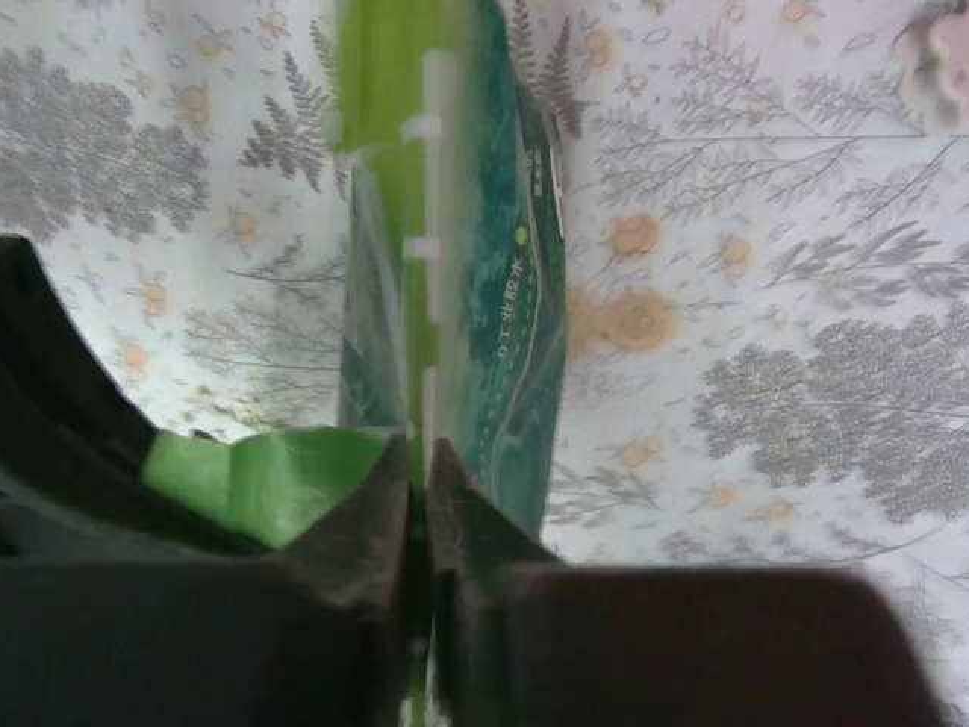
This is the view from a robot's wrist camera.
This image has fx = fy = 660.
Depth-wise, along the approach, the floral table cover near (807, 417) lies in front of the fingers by 9.8 centimetres.
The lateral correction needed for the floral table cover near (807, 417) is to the right.
